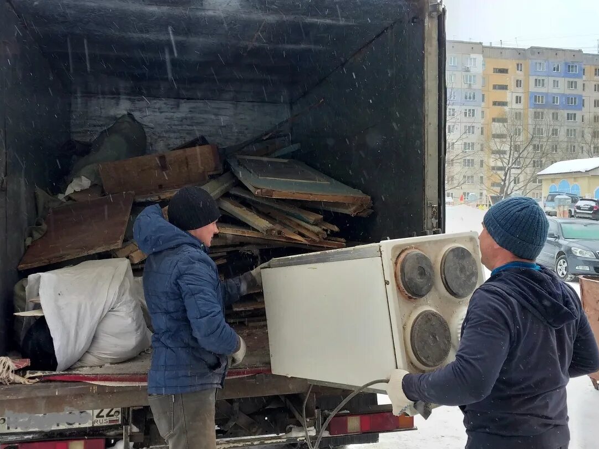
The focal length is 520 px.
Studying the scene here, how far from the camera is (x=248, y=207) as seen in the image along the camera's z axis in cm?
454

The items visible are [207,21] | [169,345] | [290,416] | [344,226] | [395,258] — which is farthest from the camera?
[344,226]

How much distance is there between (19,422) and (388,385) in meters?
1.86

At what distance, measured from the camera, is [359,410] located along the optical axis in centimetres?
304

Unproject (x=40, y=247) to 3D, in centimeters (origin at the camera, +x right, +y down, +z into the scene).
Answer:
(-175, 16, 353)

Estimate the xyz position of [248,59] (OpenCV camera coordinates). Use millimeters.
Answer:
(-478, -1560, 4916)

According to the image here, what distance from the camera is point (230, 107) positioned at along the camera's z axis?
19.7 feet

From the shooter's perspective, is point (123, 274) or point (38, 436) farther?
point (123, 274)

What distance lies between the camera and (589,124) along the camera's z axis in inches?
1834

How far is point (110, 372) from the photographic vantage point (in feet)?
8.79

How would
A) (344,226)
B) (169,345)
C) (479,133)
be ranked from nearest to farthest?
(169,345), (344,226), (479,133)

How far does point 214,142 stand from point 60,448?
3885 millimetres

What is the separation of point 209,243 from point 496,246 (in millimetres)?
1373

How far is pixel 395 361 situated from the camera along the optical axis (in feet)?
6.27

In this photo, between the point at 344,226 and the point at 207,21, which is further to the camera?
the point at 344,226

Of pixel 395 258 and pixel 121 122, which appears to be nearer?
pixel 395 258

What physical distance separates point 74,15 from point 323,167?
2543 mm

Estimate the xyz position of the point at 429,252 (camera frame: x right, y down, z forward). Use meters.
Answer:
(0.50, 0.11, 2.03)

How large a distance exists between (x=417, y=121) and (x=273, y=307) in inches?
59.3

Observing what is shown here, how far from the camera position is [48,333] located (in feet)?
9.06

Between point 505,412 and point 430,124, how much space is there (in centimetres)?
193

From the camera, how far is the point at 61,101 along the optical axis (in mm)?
5097

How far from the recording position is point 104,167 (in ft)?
15.3
